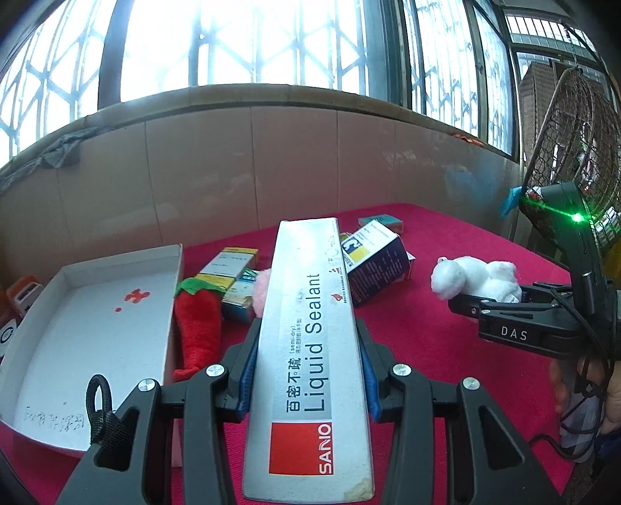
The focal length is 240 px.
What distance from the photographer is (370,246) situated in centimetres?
23.9

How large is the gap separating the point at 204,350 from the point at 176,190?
31.6cm

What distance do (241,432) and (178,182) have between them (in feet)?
1.29

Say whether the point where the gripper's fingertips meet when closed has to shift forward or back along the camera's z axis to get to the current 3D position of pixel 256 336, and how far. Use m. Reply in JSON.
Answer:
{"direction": "back", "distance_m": 0.032}

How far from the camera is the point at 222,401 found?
0.07m

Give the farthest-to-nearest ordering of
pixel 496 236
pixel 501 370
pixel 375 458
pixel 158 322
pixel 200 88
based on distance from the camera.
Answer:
pixel 496 236, pixel 200 88, pixel 158 322, pixel 501 370, pixel 375 458

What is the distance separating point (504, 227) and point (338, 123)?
1.76 meters

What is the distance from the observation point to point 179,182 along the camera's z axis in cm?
36.6

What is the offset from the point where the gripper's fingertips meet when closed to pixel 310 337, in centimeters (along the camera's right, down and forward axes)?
(0.1, -0.3, -3.4)

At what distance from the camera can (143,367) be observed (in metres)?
0.17

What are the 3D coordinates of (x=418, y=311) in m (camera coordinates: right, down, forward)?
(0.126, 0.057, 0.248)

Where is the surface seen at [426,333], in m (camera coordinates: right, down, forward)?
(0.121, 0.073, 0.217)

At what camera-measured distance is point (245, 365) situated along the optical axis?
0.08 metres

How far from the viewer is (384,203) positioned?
0.63 meters

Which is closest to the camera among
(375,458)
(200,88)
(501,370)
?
(375,458)

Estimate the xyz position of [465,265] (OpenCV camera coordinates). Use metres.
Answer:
(0.141, 0.003, 0.182)

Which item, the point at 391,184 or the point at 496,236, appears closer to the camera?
the point at 496,236

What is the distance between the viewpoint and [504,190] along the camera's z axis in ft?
3.91

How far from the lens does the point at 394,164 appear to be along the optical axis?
595 mm

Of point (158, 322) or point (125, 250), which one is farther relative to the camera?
point (125, 250)

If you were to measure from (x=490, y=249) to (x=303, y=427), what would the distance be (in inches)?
18.68

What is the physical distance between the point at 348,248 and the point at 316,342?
17.4 cm

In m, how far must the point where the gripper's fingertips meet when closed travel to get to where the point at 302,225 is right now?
0.07

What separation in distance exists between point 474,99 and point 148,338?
1.83m

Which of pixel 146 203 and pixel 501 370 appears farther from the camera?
pixel 146 203

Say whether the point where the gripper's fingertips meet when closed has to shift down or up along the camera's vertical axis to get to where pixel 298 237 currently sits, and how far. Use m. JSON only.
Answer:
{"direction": "up", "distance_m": 0.050}

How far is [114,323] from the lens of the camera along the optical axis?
0.699 ft
